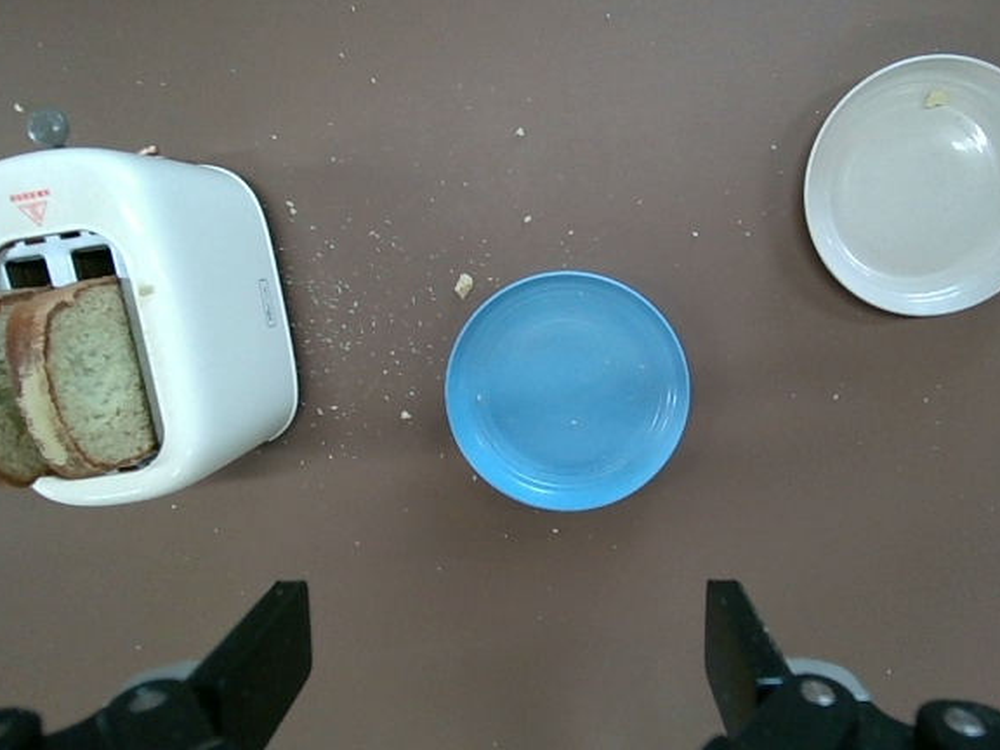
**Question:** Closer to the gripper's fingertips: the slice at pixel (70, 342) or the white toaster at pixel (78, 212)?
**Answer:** slice

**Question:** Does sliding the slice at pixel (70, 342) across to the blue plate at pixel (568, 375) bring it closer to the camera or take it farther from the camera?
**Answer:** farther

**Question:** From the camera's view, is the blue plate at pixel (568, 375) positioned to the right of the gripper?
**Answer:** yes

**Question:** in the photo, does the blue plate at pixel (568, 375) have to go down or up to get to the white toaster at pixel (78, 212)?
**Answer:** up

